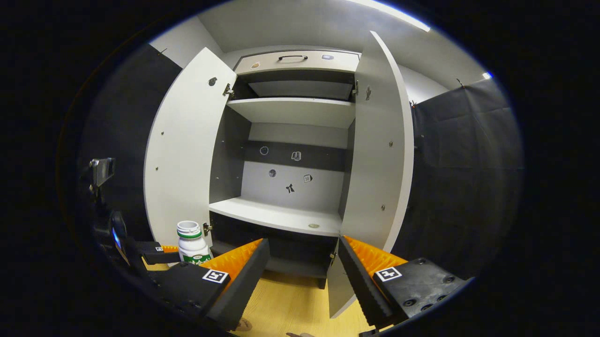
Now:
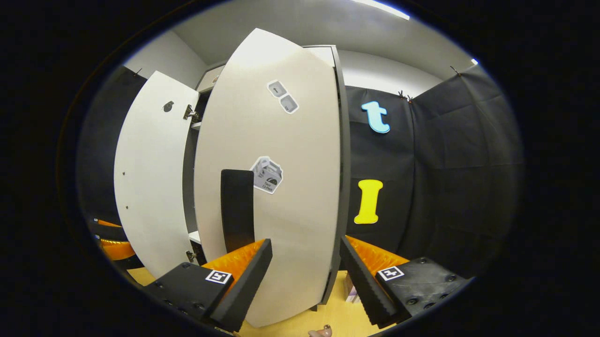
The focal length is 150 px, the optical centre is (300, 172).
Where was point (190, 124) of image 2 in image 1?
[227, 101]
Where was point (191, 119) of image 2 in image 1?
[229, 96]
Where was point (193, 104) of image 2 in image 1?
[232, 83]
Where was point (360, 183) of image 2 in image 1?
hidden
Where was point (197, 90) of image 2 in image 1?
[235, 71]
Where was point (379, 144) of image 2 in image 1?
hidden
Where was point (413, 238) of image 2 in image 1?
[407, 228]
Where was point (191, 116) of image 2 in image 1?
[228, 93]
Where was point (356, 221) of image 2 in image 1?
hidden
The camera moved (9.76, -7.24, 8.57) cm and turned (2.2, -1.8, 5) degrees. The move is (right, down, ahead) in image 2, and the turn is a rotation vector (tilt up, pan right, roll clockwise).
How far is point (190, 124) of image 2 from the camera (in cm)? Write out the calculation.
Same point in image 1: (227, 101)
Lens distortion: too large to triangulate
Depth ≈ 40.2 cm
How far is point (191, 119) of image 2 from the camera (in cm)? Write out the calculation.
Same point in image 1: (229, 96)
Lens distortion: too large to triangulate
Depth ≈ 39.9 cm
